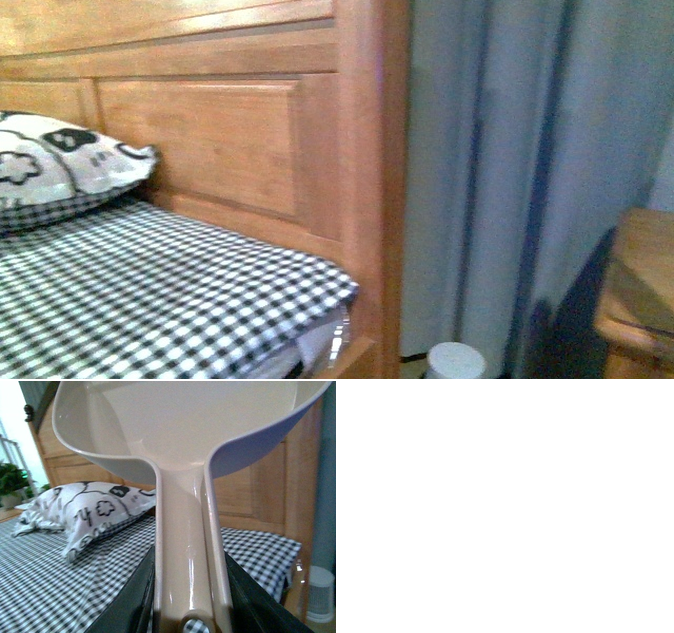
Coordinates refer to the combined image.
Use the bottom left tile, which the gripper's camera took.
- depth of the spot at pixel (x=274, y=470) (cm): 56.9
- the spot at pixel (x=158, y=478) observed depth (cm): 10.8
- the dustpan @ (x=199, y=423) depth (from camera) (cm): 19.3
- lens-to-spot at pixel (x=218, y=425) distance (cm): 18.7
- camera range gap the spot at pixel (x=103, y=505) over the spot at pixel (x=227, y=595) (cm): 68.1
- distance from the dustpan @ (x=199, y=423) to the spot at pixel (x=158, y=478) (cm): 11.1
- depth reading for the spot at pixel (x=305, y=529) (cm): 57.1
- the spot at pixel (x=87, y=393) distance from viewpoint (cm): 23.3
